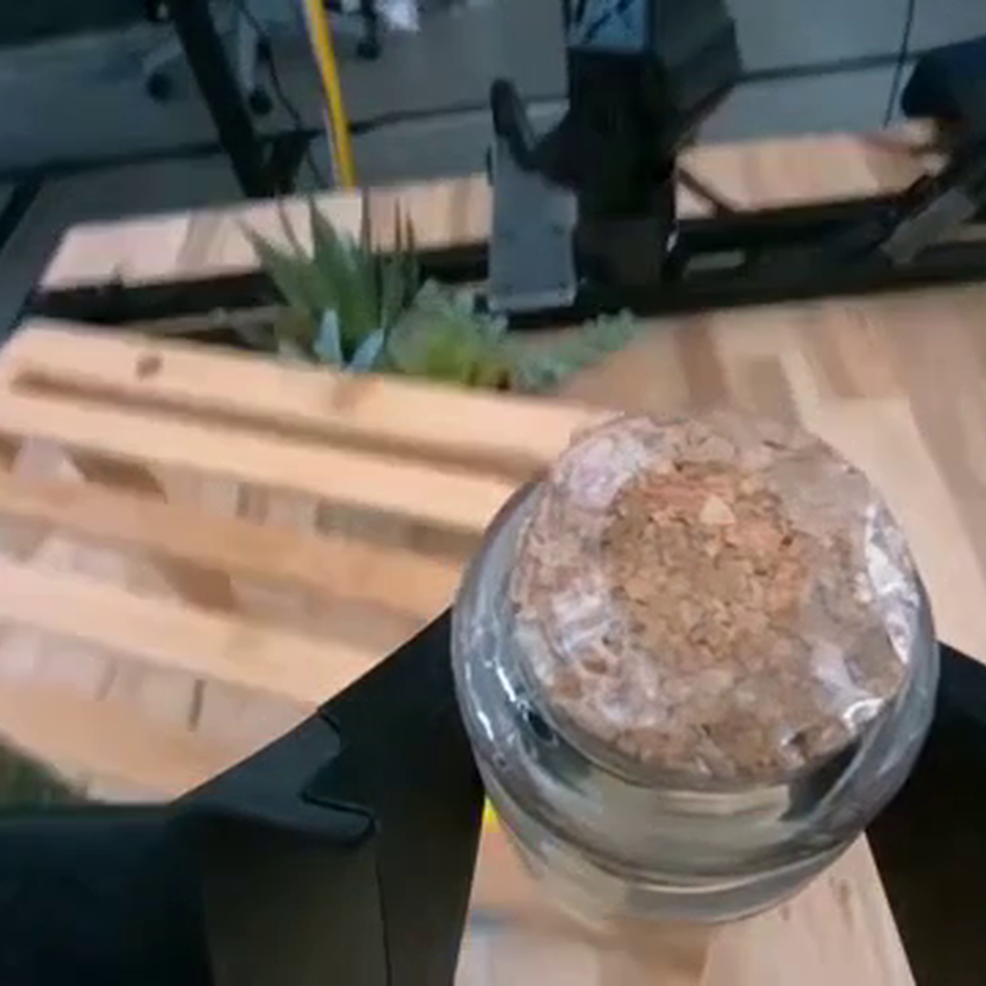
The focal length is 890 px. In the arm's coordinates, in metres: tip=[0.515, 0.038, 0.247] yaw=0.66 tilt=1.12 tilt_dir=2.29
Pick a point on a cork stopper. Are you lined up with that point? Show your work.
Cork stopper: at (694, 658)
Going straight down, the gripper lands at: (648, 658)
Gap right in the picture ≈ 0.005 m
Gap up in the picture ≈ -0.025 m
Picture right, in the arm's axes = (cos(yaw), sin(yaw)) = (cos(0.66), sin(0.66)) = (0.790, 0.613)
Picture up, in the arm's axes = (-sin(yaw), cos(yaw)) = (-0.613, 0.790)
Move = gap right × picture right + gap up × picture up = 0.005 × (0.790, 0.613) + (-0.025) × (-0.613, 0.790) = (0.019, -0.017) m
Target = tip + move = (0.515, 0.038) + (0.019, -0.017) = (0.534, 0.021) m
Length of the move = √(0.019² + (-0.017)²) = 0.025 m
Lined up (within 0.02 m)? 0.025 ≥ 0.02, so no
